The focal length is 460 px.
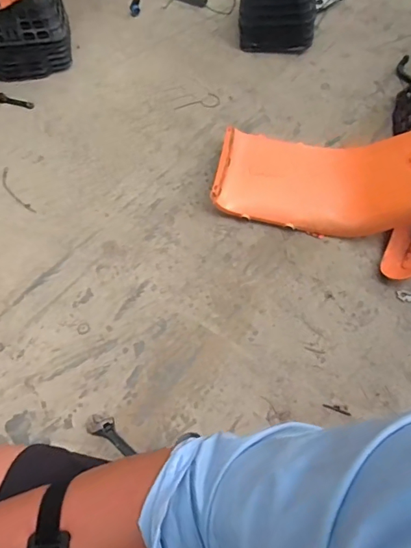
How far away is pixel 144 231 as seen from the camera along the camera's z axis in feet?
4.194

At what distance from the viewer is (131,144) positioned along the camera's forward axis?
1.420 metres

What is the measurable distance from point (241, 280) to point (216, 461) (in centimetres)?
84.0

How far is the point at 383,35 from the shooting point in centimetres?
160.2

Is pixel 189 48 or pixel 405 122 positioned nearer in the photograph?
pixel 405 122

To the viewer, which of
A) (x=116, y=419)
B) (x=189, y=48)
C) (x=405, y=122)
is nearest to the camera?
(x=116, y=419)

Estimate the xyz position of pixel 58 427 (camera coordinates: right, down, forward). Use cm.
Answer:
(-31.8, 33.0, 103.6)

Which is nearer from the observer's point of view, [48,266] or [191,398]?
[191,398]

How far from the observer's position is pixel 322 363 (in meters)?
1.088

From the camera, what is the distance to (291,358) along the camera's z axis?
3.643 feet

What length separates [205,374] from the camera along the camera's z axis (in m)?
1.088

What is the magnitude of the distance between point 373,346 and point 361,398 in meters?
0.135

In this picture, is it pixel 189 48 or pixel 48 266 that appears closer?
pixel 48 266

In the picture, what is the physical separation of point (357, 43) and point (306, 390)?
1269 millimetres

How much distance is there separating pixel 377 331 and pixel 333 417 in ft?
0.807

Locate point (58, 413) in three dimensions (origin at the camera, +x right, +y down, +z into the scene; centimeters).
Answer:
(-32.3, 30.4, 104.9)

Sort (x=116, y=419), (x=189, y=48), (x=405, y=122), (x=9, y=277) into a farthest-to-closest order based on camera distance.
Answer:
(x=189, y=48) → (x=405, y=122) → (x=9, y=277) → (x=116, y=419)

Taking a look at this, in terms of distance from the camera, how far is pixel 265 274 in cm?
119.2

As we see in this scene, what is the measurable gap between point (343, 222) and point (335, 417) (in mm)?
521

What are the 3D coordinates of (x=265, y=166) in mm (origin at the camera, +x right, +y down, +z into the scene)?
(173, -313, 1308)

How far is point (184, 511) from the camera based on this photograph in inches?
14.93

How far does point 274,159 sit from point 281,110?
0.829 feet

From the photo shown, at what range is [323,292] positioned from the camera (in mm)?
1171
